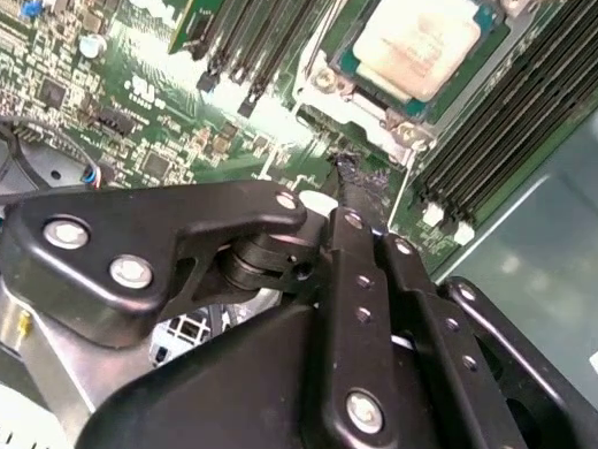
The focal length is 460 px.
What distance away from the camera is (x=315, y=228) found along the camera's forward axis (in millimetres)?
124

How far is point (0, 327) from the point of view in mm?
75

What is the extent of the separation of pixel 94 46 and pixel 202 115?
5.5 centimetres

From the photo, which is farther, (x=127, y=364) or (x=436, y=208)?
(x=436, y=208)

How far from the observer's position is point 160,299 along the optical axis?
70 millimetres

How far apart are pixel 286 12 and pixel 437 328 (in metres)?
0.155

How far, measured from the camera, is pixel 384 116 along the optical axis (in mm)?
212

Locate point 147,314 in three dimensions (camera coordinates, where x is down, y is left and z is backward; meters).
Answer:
(0.014, 0.023, -0.069)

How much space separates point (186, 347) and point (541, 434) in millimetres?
152

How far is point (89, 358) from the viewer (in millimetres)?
68

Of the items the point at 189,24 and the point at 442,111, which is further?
the point at 442,111

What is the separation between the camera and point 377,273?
0.100 metres

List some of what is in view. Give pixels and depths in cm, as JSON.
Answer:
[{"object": "cpu", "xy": [420, 31], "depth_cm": 18.9}]

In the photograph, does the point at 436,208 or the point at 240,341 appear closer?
the point at 240,341

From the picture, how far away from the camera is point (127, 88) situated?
21.9 cm

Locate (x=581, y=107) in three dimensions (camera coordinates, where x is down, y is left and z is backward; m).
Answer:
(-0.054, -0.131, -0.206)

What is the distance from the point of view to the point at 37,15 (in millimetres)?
204

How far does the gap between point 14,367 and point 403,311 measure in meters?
0.077
